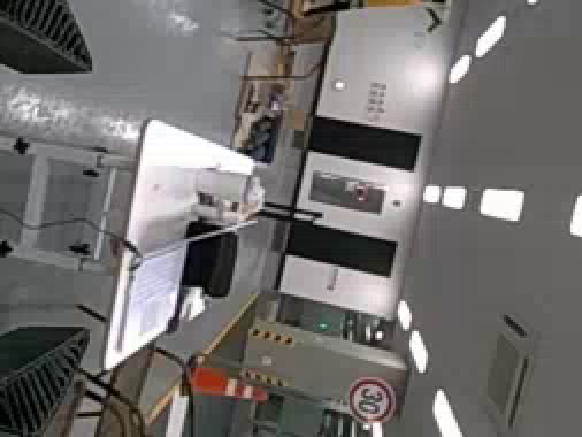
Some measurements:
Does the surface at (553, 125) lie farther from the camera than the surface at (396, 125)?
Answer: Nope
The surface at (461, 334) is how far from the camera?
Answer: Approx. 5.40 m
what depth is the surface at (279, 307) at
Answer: Approx. 8.74 m
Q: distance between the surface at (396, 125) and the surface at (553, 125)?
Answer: Approx. 4.25 m
